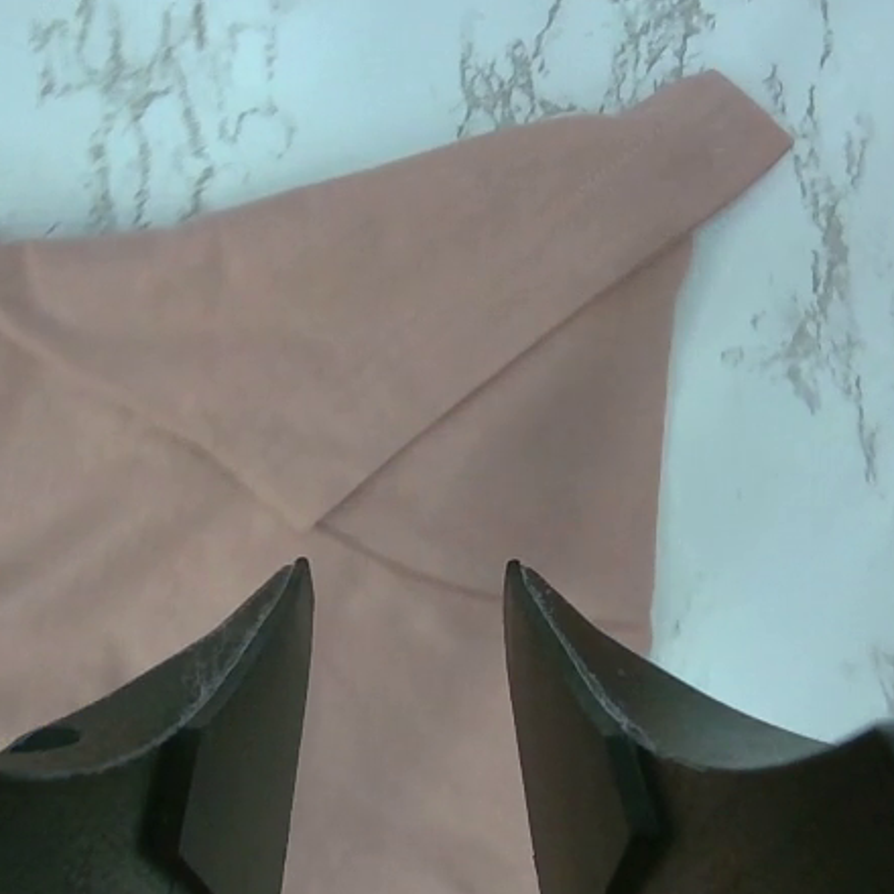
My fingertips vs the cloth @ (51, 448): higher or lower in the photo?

lower

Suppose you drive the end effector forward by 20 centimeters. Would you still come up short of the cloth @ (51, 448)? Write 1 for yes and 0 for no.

0

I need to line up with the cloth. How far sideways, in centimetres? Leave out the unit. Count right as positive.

-10.0

